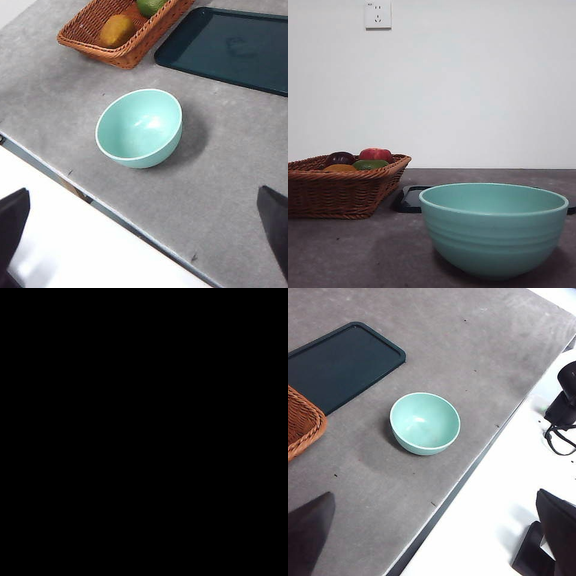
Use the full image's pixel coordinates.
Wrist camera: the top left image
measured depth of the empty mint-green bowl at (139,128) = 46.4 centimetres
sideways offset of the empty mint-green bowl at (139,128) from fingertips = 0.7 centimetres left
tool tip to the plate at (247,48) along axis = 40.7 centimetres
